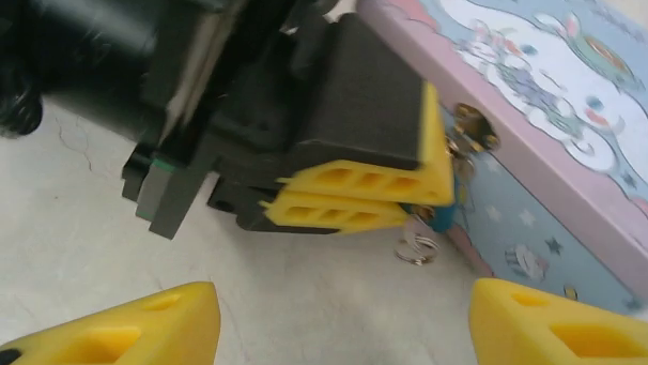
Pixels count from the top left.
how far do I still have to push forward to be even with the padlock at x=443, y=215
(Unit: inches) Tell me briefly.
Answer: The padlock at x=443, y=215: 2.1 in.
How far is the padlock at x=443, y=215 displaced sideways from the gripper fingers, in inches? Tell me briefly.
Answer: About 1.4 in to the right, I think.
